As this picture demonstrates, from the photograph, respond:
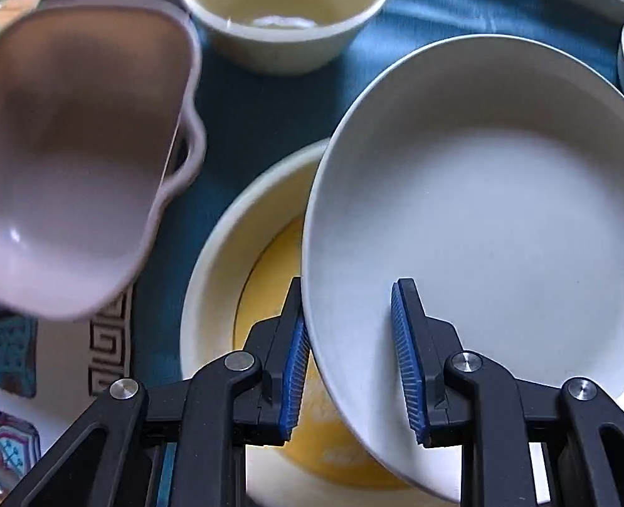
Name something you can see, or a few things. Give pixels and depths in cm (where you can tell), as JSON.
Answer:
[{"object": "pink dish", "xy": [59, 160], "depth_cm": 18.2}, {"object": "white plate", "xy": [492, 235], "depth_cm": 13.5}, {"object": "yellow plate", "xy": [254, 310]}]

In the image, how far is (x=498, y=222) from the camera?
0.136 meters

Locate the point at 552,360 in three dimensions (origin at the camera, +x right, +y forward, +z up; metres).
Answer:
(0.093, 0.130, -0.047)

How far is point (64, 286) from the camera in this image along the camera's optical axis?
0.573 ft

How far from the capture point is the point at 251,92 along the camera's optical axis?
0.200 meters

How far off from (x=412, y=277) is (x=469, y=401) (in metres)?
0.060

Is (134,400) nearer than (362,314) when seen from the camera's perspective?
Yes

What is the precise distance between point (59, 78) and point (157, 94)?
65 millimetres

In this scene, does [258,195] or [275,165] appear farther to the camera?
[275,165]

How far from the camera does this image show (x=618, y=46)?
236 millimetres

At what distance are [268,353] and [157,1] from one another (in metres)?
0.161

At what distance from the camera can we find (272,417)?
74 millimetres

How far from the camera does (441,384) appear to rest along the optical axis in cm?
7.8

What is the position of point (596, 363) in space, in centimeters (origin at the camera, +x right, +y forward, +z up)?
(11.7, 12.7, -5.3)

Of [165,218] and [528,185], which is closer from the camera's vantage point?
[528,185]

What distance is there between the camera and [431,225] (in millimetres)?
133

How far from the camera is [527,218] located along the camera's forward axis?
0.138m

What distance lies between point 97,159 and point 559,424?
0.225 meters
